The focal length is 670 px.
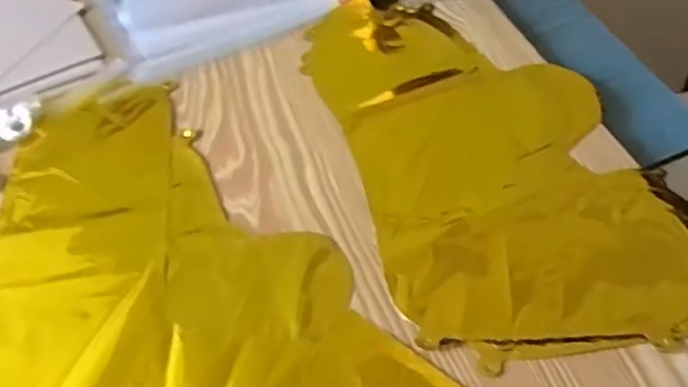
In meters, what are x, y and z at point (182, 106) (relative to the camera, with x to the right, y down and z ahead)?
(-0.139, -0.079, 0.620)

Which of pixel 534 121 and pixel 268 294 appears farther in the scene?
pixel 534 121

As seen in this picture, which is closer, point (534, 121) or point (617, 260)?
point (617, 260)

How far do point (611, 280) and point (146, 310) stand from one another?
12.67 inches

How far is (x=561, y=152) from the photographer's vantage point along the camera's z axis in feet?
1.745

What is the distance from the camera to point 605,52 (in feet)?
2.103

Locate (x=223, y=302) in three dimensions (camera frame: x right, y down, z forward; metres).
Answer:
(-0.079, 0.074, 0.487)

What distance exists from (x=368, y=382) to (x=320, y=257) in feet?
0.339

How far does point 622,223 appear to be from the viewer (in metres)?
0.476

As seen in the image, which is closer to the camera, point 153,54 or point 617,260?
point 617,260

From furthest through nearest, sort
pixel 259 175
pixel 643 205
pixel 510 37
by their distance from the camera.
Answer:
pixel 510 37 → pixel 259 175 → pixel 643 205

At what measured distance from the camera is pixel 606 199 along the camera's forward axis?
0.492 m

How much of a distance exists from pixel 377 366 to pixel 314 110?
24.7 cm

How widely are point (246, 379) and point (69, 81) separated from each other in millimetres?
350

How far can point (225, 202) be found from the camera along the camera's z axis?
54.4cm

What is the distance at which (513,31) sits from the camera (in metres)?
0.634

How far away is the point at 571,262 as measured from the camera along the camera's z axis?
467 mm

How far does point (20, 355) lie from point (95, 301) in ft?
0.173

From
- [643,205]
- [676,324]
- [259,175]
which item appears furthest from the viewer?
[259,175]

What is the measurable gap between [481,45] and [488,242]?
229 mm

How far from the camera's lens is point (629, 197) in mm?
490

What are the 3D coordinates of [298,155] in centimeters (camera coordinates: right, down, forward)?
(-3.4, -3.2, 57.0)

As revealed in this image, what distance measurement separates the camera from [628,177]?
504 mm
